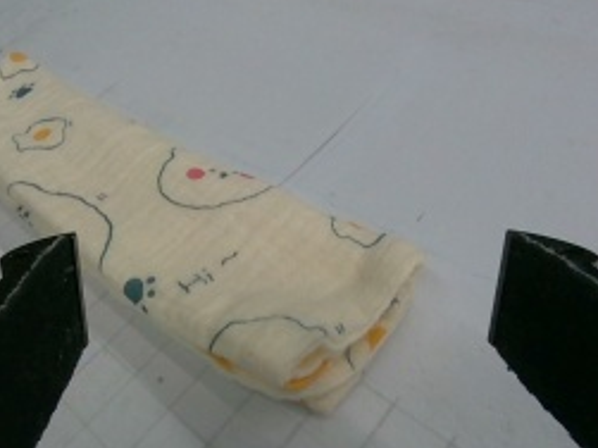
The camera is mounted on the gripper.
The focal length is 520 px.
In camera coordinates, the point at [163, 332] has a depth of 193mm.
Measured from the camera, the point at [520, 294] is 97mm away.
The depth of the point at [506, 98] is 256mm.
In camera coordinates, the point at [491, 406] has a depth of 165mm.
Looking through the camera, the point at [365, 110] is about 262mm away.
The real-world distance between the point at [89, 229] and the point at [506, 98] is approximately 197mm.
